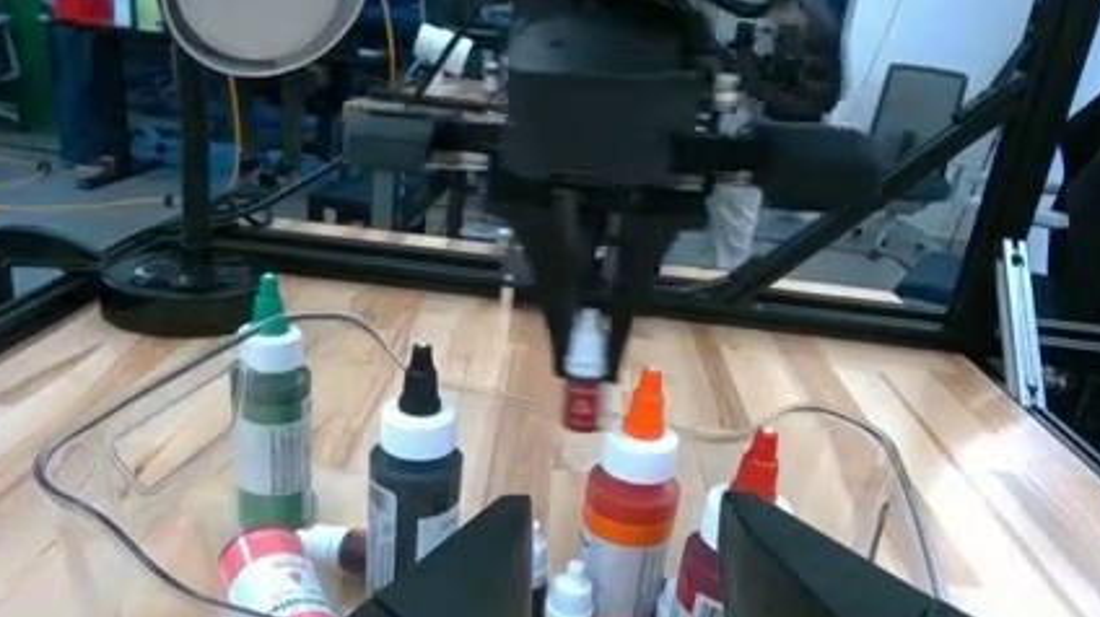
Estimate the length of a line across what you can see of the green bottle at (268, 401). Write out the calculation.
Physical size ~ 3.2 cm
Opposite edges: (235, 402), (310, 400)
Apparent size = sqrt((310 - 235)**2 + (402 - 400)**2) = 75 px
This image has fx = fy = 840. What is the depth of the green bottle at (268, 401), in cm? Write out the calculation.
Depth = focal length * physical size / apparent size = 840 * 3.2 / 75 = 35.8 cm
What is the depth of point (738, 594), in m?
0.095
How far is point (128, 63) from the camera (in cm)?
412.5
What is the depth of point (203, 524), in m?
0.397
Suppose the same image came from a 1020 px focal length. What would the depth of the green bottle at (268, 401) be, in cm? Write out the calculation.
Depth = focal length * physical size / apparent size = 1020 * 3.2 / 75 = 43.5 cm
